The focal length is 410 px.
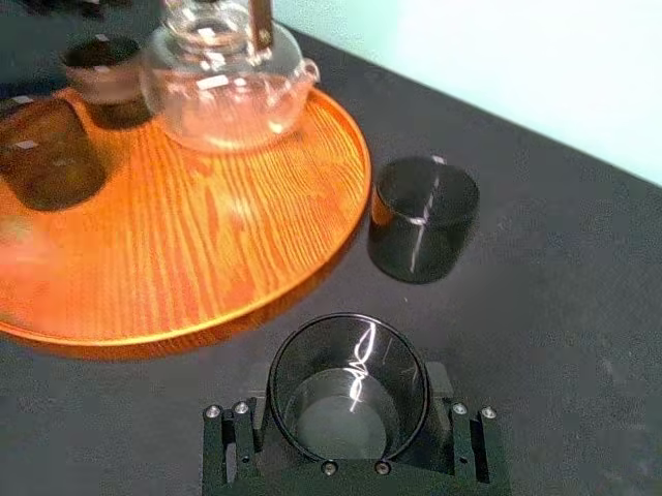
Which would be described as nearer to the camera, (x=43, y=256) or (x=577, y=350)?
(x=577, y=350)

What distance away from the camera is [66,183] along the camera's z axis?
0.299m

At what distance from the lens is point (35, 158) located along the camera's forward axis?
0.901ft

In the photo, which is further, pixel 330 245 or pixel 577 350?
pixel 330 245

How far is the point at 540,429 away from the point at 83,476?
0.767ft

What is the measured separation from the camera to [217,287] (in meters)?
0.268

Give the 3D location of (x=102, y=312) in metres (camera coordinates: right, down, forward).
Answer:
(-0.144, 0.036, 0.253)

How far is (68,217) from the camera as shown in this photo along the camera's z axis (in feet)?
1.001

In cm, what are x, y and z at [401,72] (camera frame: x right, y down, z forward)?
(8.1, -21.5, 48.0)

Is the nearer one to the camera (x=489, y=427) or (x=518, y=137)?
(x=489, y=427)

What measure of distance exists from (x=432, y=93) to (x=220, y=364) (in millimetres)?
363

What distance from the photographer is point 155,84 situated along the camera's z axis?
328mm

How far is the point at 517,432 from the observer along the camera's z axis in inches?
8.42

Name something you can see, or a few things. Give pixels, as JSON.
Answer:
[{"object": "glass", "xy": [349, 362]}]

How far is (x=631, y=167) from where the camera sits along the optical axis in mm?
369

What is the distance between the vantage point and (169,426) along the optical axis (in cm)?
21.3

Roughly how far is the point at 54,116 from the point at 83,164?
51 millimetres
